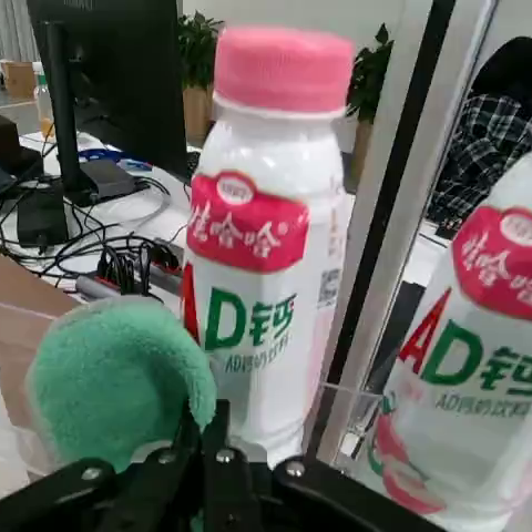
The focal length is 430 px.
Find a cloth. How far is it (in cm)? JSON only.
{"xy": [120, 378], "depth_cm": 14.6}
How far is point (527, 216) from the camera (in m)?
0.120
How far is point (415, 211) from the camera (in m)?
0.252
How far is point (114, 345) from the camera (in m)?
0.141
